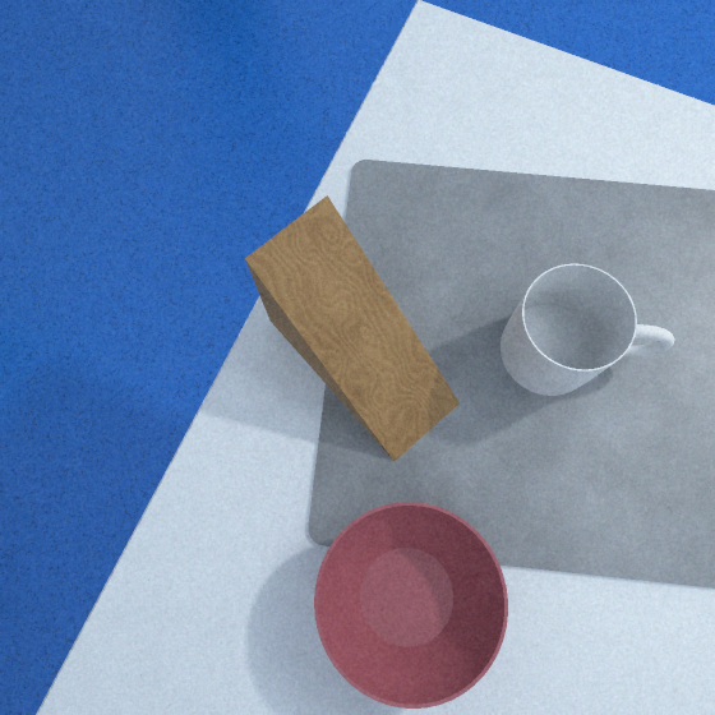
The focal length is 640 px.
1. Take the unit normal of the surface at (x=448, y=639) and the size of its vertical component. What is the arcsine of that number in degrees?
45 deg
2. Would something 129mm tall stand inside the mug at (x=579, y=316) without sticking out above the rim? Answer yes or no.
no
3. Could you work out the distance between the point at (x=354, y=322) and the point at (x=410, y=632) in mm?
236mm
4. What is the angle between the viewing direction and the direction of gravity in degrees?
16 deg
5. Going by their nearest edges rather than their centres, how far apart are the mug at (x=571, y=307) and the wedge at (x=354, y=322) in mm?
50mm
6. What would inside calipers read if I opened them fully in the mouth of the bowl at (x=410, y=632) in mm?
130mm
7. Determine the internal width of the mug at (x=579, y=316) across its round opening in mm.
81mm
